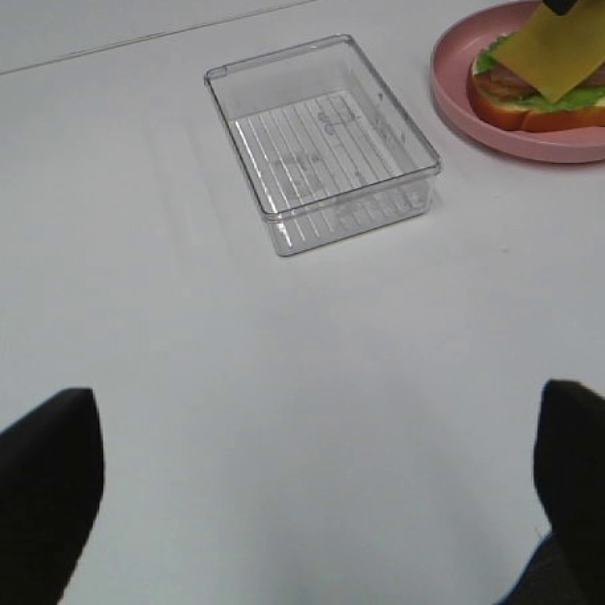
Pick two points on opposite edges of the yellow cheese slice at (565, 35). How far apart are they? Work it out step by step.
Physical size ≈ 7.1 cm
Endpoints: (538, 8), (598, 68)
Size in pixels = √((598 - 538)² + (68 - 8)²) = 85 px
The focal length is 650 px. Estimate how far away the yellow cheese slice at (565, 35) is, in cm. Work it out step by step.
Distance = focal length × physical size / size in pixels = 650 × 7.1 / 85 = 54.3 cm
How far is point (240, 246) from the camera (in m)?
0.483
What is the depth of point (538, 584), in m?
0.324
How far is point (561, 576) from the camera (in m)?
0.326
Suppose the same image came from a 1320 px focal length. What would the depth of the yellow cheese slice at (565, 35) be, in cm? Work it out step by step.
Distance = focal length × physical size / size in pixels = 1320 × 7.1 / 85 = 110.3 cm
